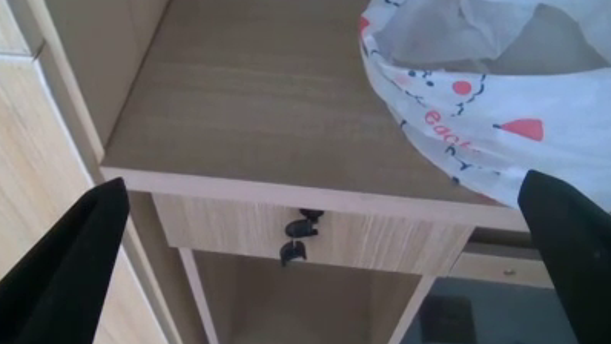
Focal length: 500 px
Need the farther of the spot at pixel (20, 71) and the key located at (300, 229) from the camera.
the key located at (300, 229)
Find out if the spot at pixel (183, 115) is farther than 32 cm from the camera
yes
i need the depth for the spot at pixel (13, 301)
8.5 cm
